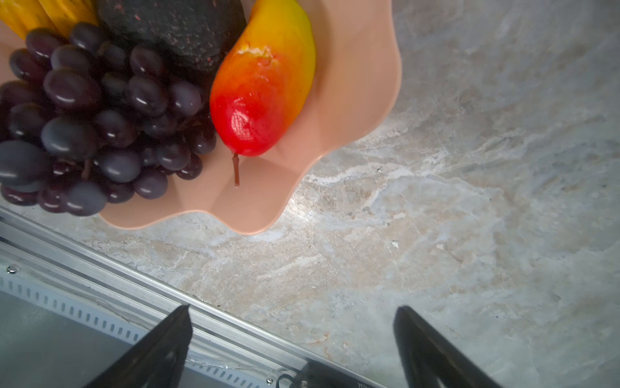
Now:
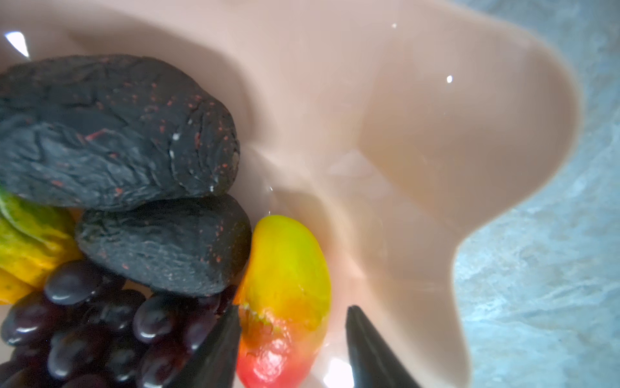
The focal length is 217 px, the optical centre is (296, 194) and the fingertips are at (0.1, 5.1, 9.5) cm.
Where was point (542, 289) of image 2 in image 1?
[477, 141]
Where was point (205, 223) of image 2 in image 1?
out of view
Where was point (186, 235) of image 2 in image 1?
out of view
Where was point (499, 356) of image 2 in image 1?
[442, 219]
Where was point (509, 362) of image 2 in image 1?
[449, 225]
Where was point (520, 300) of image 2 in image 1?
[459, 153]
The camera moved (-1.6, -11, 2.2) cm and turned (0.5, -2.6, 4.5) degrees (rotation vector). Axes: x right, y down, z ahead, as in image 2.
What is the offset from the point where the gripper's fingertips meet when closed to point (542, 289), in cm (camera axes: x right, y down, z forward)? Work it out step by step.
In image 1: (477, 141)
Lens distortion: small
Without the rotation = (477, 141) rotated by (-0.5, 2.6, -4.5) degrees = (489, 126)
Shift in y = 126 - 289 = -163 px
Pixels from centre = 126 - 194 = -68 px
Depth = (focal length * move down - pixels from centre * move ahead) / shift = (217 * (-11) - (-68) * 2.2) / (-163) = (-2387 - (-149.6)) / (-163) = -2237.4 / (-163) = 13.7 cm
Right of the camera ≈ 15.6 cm
Down from the camera ≈ 5.6 cm
From the fingertips = (right, down, depth) - fingertips = (15.6, 5.6, 13.7) - (0.1, 5.1, 9.5) = (15.5, 0.5, 4.2) cm
Would closing now pinch that exact spot? no
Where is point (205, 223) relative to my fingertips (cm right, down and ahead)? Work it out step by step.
In image 1: out of view, so can't triangulate
Estimated depth ≈ 8.9 cm
Right of the camera = (x - centre x) * depth / focal length = (205 - 296) * 8.9 / 217 = -3.7 cm
Down from the camera = (y - centre y) * depth / focal length = (223 - 194) * 8.9 / 217 = 1.2 cm
From the fingertips = (right, down, depth) - fingertips = (-3.7, 1.2, 8.9) - (0.1, 5.1, 9.5) = (-3.8, -3.9, -0.6) cm
Would closing now pinch that exact spot? no
